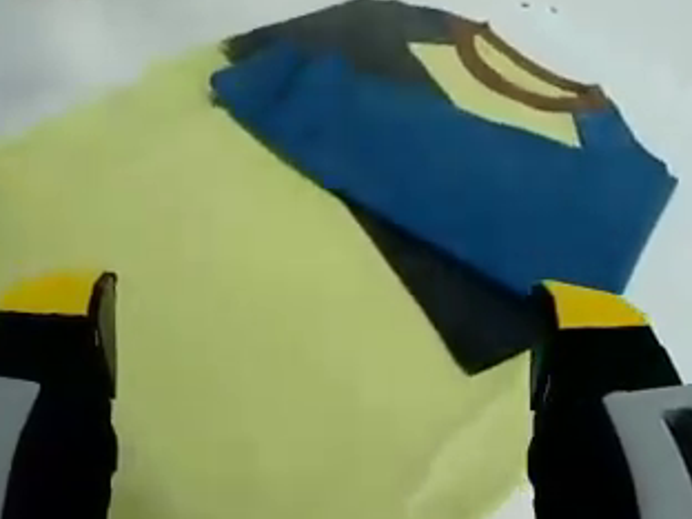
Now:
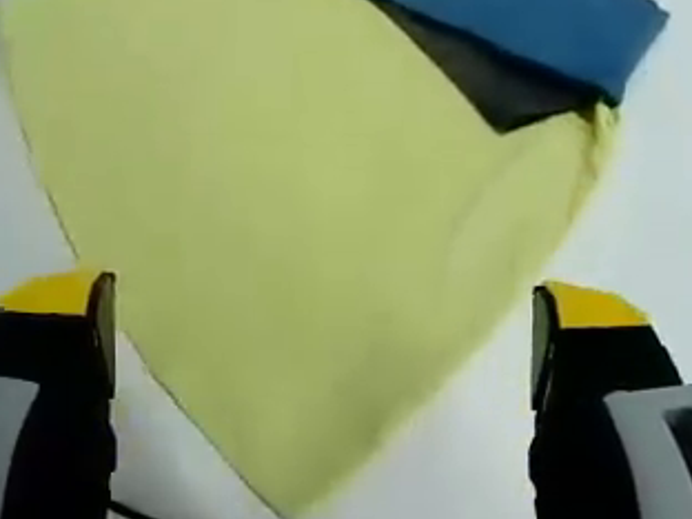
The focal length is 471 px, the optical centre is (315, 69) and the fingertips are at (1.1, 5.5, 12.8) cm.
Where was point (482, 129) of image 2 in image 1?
[450, 369]
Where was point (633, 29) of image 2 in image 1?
[635, 214]
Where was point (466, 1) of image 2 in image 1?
[448, 199]
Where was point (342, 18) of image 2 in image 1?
[307, 224]
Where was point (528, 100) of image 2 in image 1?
[504, 334]
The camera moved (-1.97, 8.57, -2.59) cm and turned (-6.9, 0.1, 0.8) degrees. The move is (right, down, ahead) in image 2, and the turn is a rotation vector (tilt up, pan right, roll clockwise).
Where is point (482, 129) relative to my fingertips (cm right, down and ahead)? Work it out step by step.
Match in image 1: (450, 369)
Lens distortion: too large to triangulate
Depth by eye ~ 22.2 cm
Right of the camera ~ 8.3 cm
Down from the camera ~ 3.0 cm
From the fingertips = (right, down, depth) - fingertips = (8.3, 3.0, 22.2) - (1.1, 5.5, 12.8) = (7.2, -2.5, 9.4) cm
Would the fingertips close on that exact spot? no
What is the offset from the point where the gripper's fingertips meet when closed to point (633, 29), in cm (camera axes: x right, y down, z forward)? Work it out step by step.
Match in image 1: (635, 214)
Lens distortion: too large to triangulate
Depth by eye ~ 27.2 cm
Right of the camera ~ 22.0 cm
Down from the camera ~ -2.7 cm
From the fingertips = (right, down, depth) - fingertips = (22.0, -2.7, 27.2) - (1.1, 5.5, 12.8) = (20.9, -8.2, 14.4) cm
Would the fingertips close on that exact spot? no
